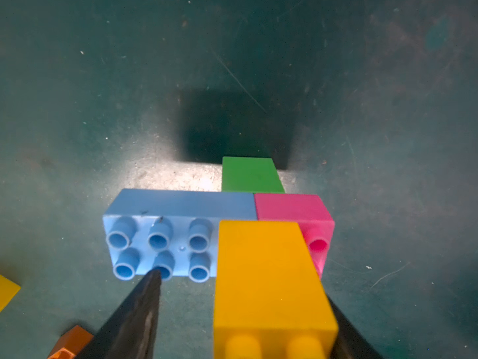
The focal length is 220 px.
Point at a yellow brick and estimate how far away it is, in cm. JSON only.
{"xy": [274, 318], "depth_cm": 5.5}
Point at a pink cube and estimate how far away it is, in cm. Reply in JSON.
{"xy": [302, 208], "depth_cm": 9.1}
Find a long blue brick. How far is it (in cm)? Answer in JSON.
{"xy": [160, 225], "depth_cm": 8.6}
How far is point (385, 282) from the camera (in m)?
0.178
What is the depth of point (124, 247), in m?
0.088
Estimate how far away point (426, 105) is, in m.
0.128
